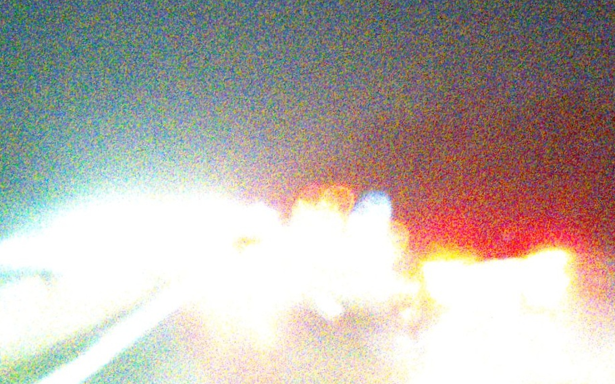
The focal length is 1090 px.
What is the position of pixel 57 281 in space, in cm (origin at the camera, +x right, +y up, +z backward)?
(-406, -138, -1755)

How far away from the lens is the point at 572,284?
1318 cm

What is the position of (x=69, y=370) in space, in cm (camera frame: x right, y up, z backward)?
(-280, -200, -1270)

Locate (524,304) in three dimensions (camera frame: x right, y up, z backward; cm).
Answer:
(259, -128, -1306)

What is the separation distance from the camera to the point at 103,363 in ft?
45.0

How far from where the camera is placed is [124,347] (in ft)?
51.6

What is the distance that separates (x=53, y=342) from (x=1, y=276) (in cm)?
138

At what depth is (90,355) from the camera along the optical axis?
47.7 feet

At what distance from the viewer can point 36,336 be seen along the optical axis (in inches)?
577

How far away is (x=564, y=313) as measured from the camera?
13.1 m

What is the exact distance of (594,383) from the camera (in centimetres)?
1190

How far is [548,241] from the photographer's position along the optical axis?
13.2 meters

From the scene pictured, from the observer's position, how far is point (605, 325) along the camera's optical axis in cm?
1303
